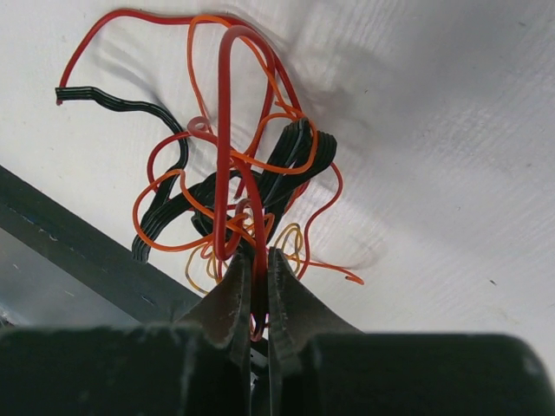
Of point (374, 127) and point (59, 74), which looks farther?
point (59, 74)

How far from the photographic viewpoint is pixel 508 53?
13.1cm

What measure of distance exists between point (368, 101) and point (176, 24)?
0.10 metres

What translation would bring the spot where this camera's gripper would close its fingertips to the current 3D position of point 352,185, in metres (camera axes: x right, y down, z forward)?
(0.044, -0.031, 0.042)

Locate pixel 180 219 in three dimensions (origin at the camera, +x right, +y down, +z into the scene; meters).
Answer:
(-0.071, 0.009, 0.273)

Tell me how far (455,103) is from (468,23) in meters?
0.03

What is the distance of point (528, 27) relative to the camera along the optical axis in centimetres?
12.5

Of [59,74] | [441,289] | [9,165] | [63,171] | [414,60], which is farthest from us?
[9,165]

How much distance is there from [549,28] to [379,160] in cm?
7.6

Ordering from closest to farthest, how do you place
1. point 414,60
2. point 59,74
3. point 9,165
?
point 414,60 → point 59,74 → point 9,165

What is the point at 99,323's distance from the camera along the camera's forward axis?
1.636 ft

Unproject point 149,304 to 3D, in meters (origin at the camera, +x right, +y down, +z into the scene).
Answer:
(-0.134, 0.102, 0.386)

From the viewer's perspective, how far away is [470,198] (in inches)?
6.64

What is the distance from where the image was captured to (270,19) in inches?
6.23

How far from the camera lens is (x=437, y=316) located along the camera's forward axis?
8.71 inches

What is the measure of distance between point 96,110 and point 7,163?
0.16 metres

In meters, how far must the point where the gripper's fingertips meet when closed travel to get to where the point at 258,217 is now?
0.02

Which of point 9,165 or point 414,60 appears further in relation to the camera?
point 9,165

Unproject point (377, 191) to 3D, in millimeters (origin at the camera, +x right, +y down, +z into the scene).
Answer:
(49, -8, 187)

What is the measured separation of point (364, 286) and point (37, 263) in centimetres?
42.7

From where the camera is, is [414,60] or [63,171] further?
[63,171]

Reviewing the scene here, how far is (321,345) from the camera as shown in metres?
0.03

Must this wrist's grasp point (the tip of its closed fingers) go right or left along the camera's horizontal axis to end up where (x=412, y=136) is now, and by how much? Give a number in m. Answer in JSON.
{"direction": "right", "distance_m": 0.065}

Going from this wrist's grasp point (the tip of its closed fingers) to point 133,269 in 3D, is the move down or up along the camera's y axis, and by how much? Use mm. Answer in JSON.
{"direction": "down", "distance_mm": 40}

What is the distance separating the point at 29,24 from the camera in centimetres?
21.8

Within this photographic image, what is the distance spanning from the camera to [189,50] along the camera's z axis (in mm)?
183

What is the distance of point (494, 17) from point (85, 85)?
219mm
